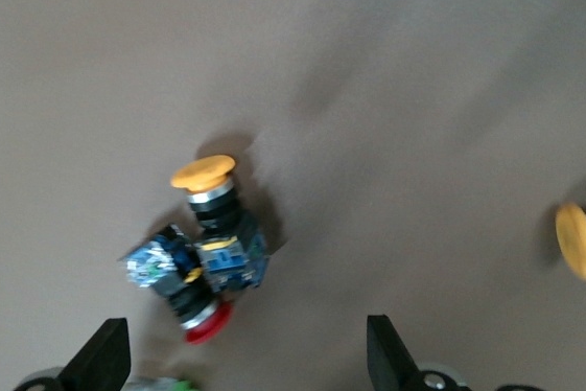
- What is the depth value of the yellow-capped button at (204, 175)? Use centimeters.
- The yellow-capped button at (204, 175) sits about 22.8 cm away.
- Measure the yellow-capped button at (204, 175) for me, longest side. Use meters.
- Maybe 0.039 m.
